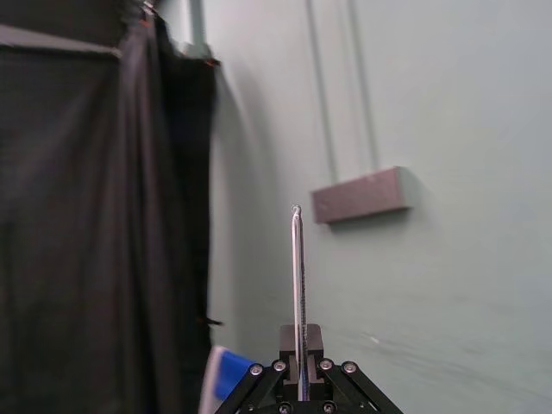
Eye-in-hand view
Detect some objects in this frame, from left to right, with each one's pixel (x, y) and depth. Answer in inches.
- black curtain: [104, 159]; 46.1 in
- blue and white object: [225, 369]; 21.6 in
- gray wall box: [381, 191]; 28.2 in

